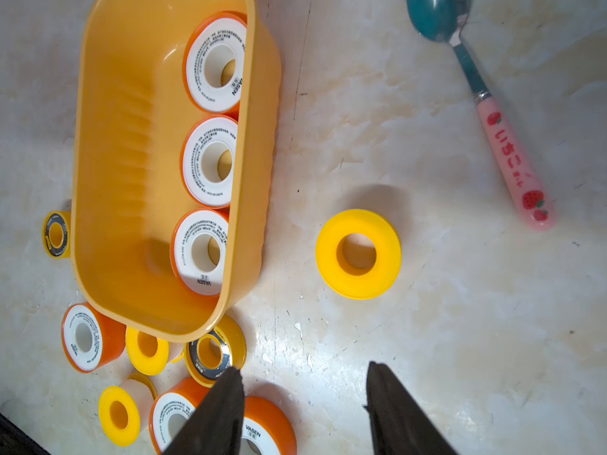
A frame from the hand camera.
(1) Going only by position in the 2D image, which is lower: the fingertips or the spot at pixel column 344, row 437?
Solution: In the 2D image, the spot at pixel column 344, row 437 appears lower than the fingertips.
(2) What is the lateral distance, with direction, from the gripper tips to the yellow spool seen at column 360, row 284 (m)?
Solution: It comes to 0.04 m right.
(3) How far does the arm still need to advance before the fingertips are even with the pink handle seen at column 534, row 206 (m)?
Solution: About 0.08 m.
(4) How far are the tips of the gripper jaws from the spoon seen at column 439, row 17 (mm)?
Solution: That's about 213 mm.
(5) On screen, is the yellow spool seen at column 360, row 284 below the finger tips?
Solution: No.
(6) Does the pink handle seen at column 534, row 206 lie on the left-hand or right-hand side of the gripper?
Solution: Right, I think.
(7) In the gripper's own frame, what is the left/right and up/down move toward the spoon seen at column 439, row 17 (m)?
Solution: To center the spoon seen at column 439, row 17 on the tool axis, the gripper moves 0.09 m right and 0.13 m up.
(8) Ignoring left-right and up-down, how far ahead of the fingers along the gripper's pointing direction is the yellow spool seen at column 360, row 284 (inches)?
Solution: About 3 in.
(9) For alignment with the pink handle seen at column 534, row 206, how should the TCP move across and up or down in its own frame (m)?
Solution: The gripper should go 0.13 m right and 0.03 m up.
